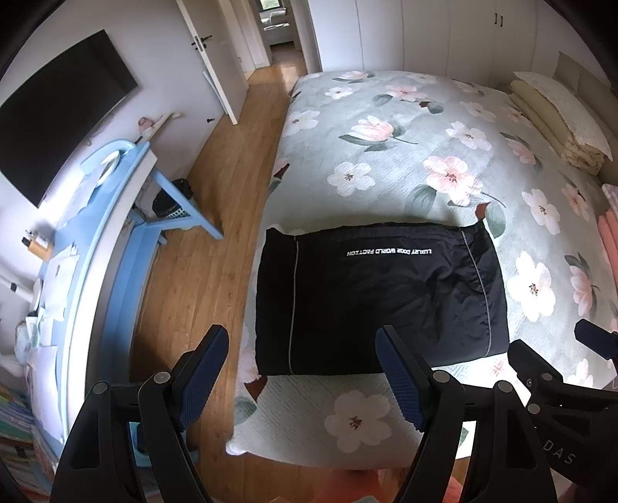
**Question:** Checking: how far is the black garment at pixel 379,298 from my camera right now? (Use "N/A" if it's out of view.)
**Answer:** 44.5 cm.

**Question:** Pixel 101,236 nearer to the lens than pixel 182,243?
**Answer:** Yes.

**Question:** Tell me the distance from the camera to the bed at pixel 417,154. (Use "N/A" if it's out of view.)
**Answer:** 68.7 cm.

